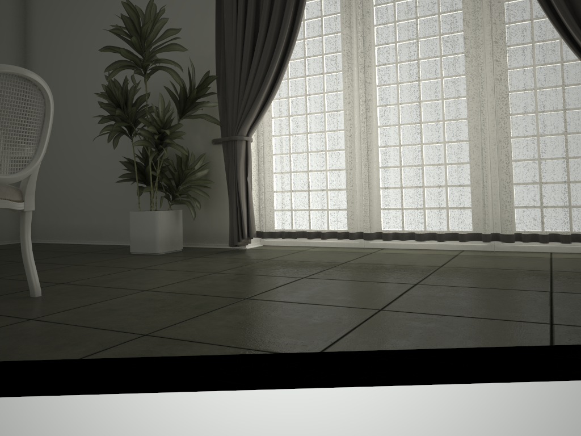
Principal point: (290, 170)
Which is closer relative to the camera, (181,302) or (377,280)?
(181,302)

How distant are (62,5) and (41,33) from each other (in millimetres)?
441

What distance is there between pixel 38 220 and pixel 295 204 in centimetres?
332

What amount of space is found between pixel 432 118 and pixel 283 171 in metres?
1.25

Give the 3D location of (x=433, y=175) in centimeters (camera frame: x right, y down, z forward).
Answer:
(104, 4, 364)

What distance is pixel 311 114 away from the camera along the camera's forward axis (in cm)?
403

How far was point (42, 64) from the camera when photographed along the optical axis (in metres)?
5.71

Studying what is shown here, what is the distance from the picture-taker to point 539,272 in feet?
8.87

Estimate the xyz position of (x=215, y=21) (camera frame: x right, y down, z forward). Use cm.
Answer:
(-64, -129, 433)

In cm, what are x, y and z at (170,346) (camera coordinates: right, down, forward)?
(-37, 54, 154)

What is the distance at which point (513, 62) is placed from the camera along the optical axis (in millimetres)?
3418

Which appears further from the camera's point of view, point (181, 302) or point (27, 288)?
point (27, 288)

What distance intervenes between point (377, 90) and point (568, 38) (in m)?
1.31

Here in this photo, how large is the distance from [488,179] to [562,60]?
88cm

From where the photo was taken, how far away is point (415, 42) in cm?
365

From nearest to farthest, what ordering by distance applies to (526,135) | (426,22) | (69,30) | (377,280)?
(377,280), (526,135), (426,22), (69,30)

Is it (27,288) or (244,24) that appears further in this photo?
(244,24)

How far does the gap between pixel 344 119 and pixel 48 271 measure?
7.78 ft

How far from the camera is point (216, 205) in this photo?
454cm

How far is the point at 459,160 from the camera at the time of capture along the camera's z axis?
347 centimetres

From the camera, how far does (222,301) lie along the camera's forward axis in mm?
2168

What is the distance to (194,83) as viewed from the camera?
427cm

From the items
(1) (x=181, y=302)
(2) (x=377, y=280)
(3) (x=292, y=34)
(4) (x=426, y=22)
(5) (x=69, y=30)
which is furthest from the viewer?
(5) (x=69, y=30)
